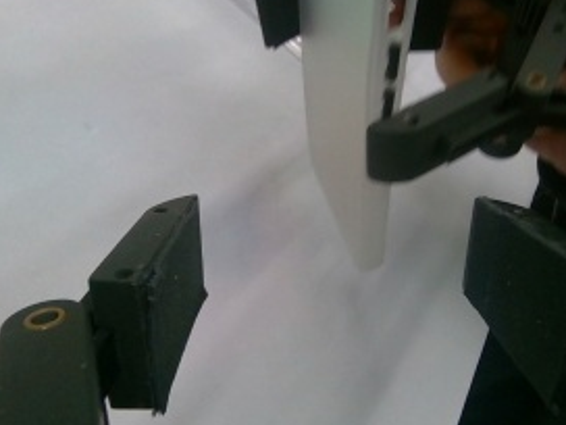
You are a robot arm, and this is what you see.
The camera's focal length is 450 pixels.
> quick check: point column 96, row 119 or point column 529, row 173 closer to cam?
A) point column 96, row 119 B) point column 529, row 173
A
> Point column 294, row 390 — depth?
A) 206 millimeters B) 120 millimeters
A
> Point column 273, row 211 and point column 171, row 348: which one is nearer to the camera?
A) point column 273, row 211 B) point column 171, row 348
B
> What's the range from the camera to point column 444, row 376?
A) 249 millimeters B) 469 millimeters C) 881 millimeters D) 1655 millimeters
A
